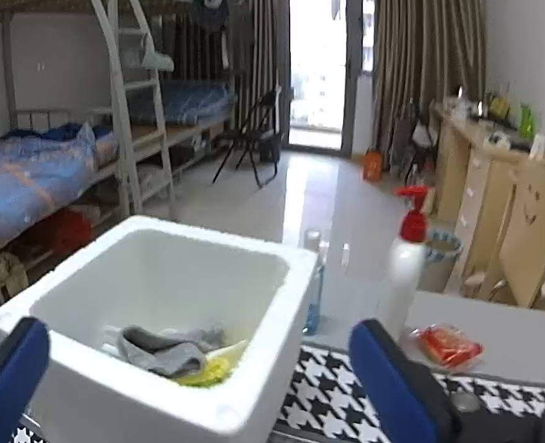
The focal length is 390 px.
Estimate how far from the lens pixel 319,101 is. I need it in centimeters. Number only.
387.3
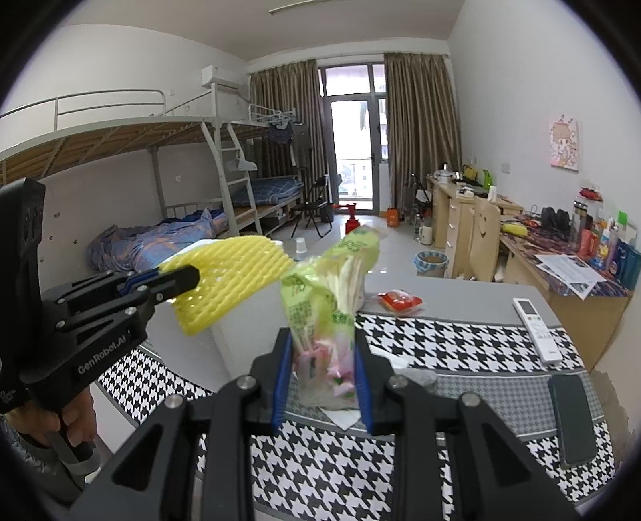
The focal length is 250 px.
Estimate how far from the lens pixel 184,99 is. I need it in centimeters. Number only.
218.1
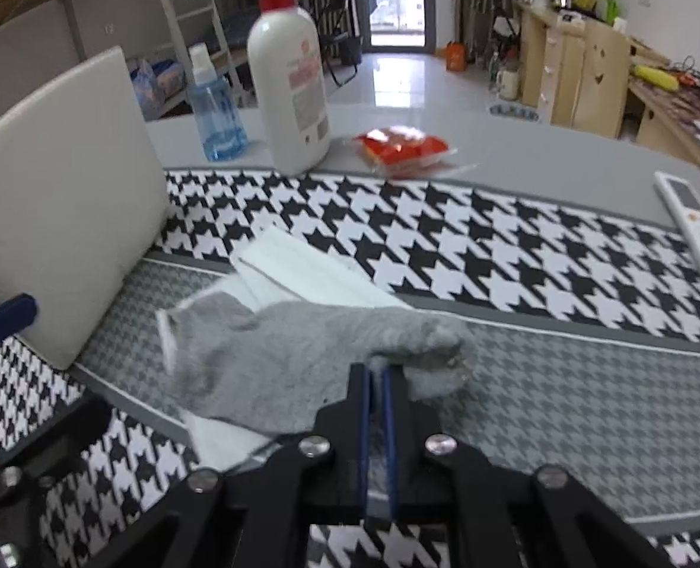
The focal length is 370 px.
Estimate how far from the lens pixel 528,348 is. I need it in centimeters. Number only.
17.7
